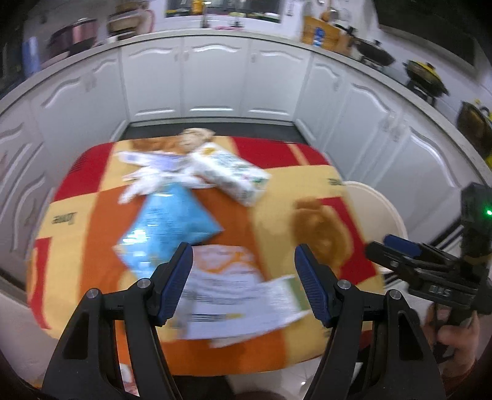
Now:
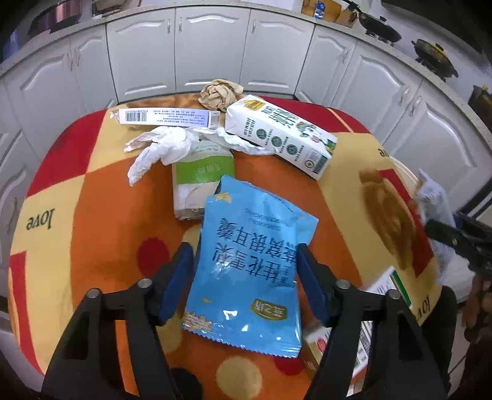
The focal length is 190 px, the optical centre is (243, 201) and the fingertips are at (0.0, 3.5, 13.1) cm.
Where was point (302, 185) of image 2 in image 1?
[234, 211]
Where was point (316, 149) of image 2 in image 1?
[240, 186]
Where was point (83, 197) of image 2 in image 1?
[95, 207]
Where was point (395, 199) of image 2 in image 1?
[331, 224]
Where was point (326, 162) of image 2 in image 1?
[254, 194]
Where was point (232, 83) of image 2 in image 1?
[203, 130]
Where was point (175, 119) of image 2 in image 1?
[155, 163]
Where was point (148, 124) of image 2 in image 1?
[140, 164]
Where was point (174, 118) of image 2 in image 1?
[152, 164]
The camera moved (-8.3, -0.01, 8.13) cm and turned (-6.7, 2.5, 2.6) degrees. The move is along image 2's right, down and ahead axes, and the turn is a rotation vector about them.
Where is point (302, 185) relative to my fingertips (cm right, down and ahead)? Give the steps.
Same point in image 1: (234, 211)
Lens distortion: small
Without the rotation = (234, 211) rotated by (6.7, -2.5, -2.6) degrees = (226, 189)
Shift in x = 226 - 302 = -76 px
Pixels from centre = 226 - 243 = -17 px
Depth = (focal length · move right - pixels from centre · move ahead) / shift = (190 · (-8.3) - (-17) · 8.13) / (-76) = (-1577 - (-138.21)) / (-76) = -1438.79 / (-76) = 18.9 cm
Right of the camera ≈ 6.0 cm
Down from the camera ≈ -1.7 cm
Offset = (right, down, depth) - fingertips = (6.0, -1.7, 18.9) - (0.0, 3.5, 13.1) = (6.0, -5.2, 5.8) cm
Between the fingers? no
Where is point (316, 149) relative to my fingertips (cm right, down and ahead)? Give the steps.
Same point in image 1: (240, 186)
Lens distortion: small
Without the rotation = (240, 186) rotated by (6.7, -2.5, -2.6) degrees = (230, 164)
Shift in x = 230 - 316 = -86 px
Pixels from centre = 230 - 243 = -13 px
Depth = (focal length · move right - pixels from centre · move ahead) / shift = (190 · (-8.3) - (-13) · 8.13) / (-86) = (-1577 - (-105.69)) / (-86) = -1471.31 / (-86) = 17.1 cm
Right of the camera ≈ 7.1 cm
Down from the camera ≈ -5.0 cm
Offset = (right, down, depth) - fingertips = (7.1, -5.0, 17.1) - (0.0, 3.5, 13.1) = (7.1, -8.5, 4.0) cm
Between the fingers? no
